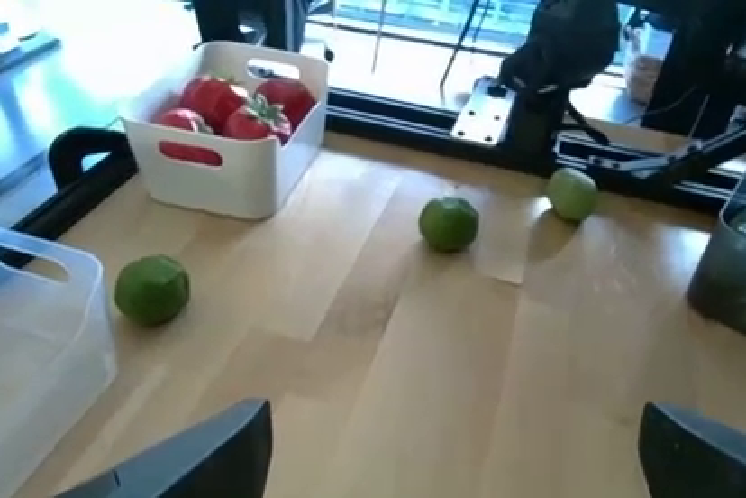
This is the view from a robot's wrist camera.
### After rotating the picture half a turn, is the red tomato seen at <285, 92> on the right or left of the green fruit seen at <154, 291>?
left

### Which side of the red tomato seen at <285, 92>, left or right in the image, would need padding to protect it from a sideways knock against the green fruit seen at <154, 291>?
left

